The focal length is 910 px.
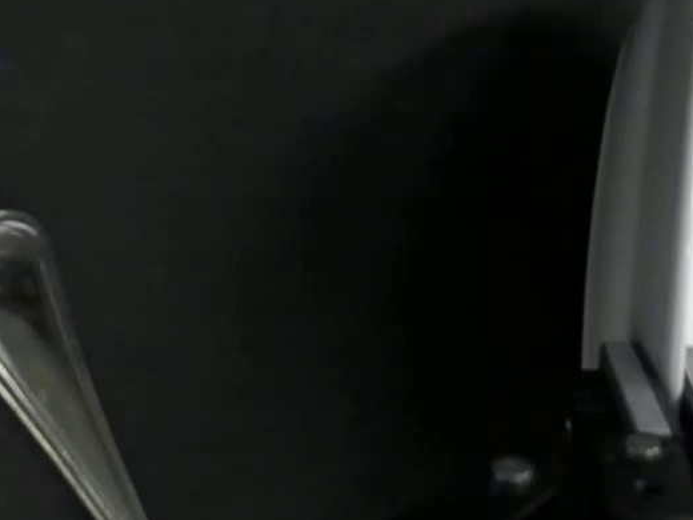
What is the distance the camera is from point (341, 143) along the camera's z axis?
0.204 meters

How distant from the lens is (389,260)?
22.0 cm

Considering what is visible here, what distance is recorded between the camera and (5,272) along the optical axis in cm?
14.7

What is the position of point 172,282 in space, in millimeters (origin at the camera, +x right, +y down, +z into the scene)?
(-31, 4, 172)

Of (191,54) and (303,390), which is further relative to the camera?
(303,390)

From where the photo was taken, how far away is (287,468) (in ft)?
0.654

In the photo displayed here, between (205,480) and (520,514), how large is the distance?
0.088m

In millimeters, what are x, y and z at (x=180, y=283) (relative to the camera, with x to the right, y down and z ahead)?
(-30, 4, 173)

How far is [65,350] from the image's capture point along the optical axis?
0.509 feet

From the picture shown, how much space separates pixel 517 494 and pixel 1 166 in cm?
9.1

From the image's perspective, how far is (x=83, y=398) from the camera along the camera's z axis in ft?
0.520

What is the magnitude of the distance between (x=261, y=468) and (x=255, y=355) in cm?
2.5

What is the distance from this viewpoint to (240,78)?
180 mm

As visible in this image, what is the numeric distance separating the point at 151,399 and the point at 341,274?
0.055 metres

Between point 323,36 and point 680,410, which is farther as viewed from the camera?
point 323,36

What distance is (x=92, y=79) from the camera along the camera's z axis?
157 mm

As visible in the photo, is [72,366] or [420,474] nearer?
[72,366]

